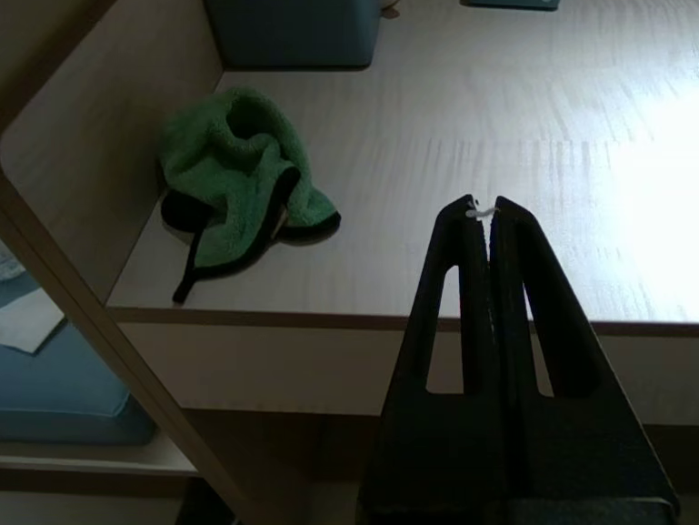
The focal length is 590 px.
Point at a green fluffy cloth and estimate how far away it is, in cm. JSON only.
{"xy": [244, 201], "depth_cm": 45.6}
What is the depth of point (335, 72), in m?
0.63
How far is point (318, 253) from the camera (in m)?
0.47
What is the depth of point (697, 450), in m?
1.04
